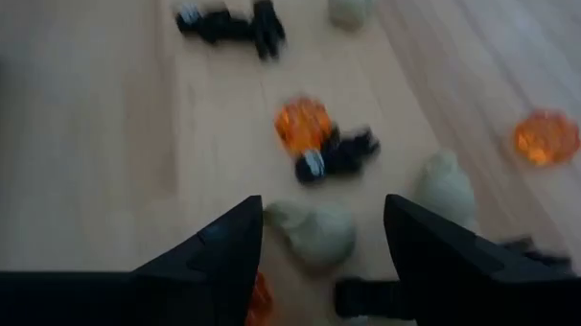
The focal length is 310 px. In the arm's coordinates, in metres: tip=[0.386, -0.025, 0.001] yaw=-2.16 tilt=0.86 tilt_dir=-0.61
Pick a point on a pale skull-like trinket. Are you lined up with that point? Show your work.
Pale skull-like trinket: pixel (313, 232)
Spot straight below the gripper: (323, 208)
Error right in the picture: about -0.004 m
Error up in the picture: about -0.009 m
Picture right, in the arm's axes = (cos(yaw), sin(yaw)) = (cos(-2.16), sin(-2.16)) = (-0.556, -0.831)
Picture up, in the arm's axes = (-sin(yaw), cos(yaw)) = (0.831, -0.556)
Move = error right * picture right + error up * picture up = -0.004 * (-0.556, -0.831) + (-0.009) * (0.831, -0.556) = (-0.005, 0.008) m
Target = tip + move = (0.386, -0.025) + (-0.005, 0.008) = (0.381, -0.017) m
Length of the move = sqrt((-0.005)^2 + 0.008^2) = 0.009 m
Lined up (within 0.02 m)? 0.009 < 0.02, so yes
